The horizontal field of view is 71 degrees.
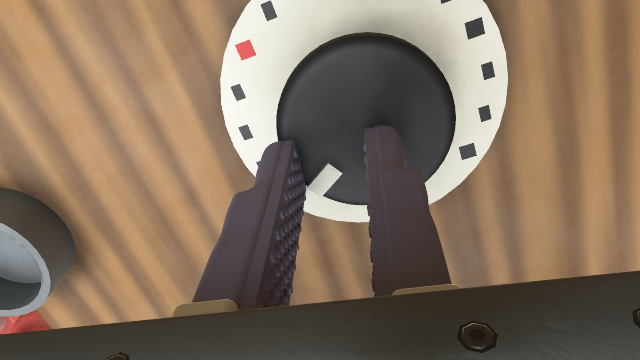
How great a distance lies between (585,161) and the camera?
189mm

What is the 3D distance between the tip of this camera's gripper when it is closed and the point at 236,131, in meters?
0.050

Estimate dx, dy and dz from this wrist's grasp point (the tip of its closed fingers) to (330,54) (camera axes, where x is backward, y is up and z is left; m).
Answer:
(0.015, 0.031, 0.002)

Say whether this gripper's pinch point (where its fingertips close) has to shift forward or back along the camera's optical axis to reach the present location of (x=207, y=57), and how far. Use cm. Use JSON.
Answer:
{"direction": "forward", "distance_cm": 2.2}

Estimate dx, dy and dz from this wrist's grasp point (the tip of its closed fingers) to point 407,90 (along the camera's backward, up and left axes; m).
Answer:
(0.011, 0.021, -0.023)

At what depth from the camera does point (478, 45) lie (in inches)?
6.41

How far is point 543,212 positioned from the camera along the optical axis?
201mm

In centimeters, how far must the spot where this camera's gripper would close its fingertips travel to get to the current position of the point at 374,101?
2.4

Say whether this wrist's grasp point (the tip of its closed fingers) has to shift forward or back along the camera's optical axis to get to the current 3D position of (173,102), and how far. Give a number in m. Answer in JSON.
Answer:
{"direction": "forward", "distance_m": 0.031}

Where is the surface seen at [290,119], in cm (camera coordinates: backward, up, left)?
(-14.7, 2.0, 1.0)

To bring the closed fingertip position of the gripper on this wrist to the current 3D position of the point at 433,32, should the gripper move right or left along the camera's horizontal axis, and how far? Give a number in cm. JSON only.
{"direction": "right", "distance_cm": 3.6}

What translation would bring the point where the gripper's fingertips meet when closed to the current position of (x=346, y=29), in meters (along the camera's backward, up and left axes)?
(-0.010, 0.047, -0.005)

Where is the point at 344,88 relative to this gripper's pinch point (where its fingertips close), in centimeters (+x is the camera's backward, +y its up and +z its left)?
(1.1, 2.2, -0.3)

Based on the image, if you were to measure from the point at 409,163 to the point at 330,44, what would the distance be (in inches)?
1.87

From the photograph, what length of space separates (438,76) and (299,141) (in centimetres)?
4.9

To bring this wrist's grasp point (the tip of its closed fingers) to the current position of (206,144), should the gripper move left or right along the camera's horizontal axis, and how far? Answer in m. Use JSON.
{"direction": "left", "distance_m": 0.053}

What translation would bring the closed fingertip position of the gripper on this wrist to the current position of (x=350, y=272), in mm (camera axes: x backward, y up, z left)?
(-68, -52, -10)

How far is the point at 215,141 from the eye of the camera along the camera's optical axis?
7.52 inches

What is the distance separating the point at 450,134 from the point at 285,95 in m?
0.055

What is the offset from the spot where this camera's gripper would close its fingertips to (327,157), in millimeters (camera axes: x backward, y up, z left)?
(0, 1, 2)
